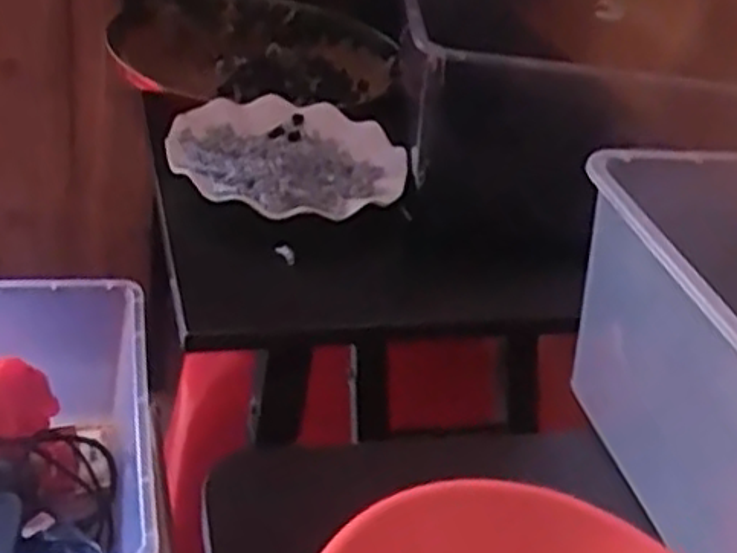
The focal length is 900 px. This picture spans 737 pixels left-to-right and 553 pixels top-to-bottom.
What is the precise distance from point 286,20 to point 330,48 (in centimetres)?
9.0

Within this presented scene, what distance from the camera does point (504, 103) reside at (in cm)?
64.8

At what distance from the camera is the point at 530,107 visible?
66.9cm

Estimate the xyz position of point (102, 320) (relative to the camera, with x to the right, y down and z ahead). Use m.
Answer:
(-0.226, 0.037, 0.757)

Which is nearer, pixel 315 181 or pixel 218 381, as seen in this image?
pixel 315 181

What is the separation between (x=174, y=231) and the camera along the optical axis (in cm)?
63.3

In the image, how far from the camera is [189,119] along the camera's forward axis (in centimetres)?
72.1

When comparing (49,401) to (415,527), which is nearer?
(415,527)

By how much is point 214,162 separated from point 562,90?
0.861 ft

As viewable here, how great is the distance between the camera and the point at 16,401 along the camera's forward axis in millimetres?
724

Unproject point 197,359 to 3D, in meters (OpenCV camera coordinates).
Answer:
(-0.176, 0.085, 0.918)

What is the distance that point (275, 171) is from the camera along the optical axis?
658 millimetres

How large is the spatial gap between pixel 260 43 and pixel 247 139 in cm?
24.3

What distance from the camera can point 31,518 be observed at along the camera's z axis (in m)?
0.65

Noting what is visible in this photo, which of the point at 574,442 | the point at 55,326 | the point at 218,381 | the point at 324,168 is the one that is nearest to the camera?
the point at 574,442

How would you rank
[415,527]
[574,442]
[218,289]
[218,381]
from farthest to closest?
[218,381]
[218,289]
[574,442]
[415,527]

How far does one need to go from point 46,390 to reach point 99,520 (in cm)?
12.8

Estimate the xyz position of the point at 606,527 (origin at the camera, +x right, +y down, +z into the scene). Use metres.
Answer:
(0.114, 0.121, 0.440)

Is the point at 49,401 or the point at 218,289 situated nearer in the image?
the point at 218,289

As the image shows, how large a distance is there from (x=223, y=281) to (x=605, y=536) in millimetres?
304

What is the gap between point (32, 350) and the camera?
2.502 feet

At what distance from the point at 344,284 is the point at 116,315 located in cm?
21.3

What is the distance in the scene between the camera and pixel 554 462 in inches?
21.32
